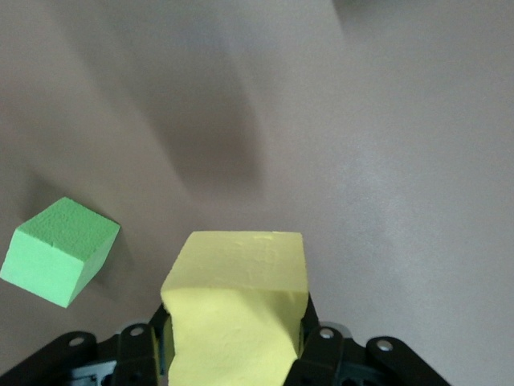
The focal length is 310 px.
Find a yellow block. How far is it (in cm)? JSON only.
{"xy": [234, 293], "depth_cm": 12.3}
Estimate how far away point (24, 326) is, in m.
0.373
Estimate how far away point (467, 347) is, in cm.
32.7
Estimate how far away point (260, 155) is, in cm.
26.2
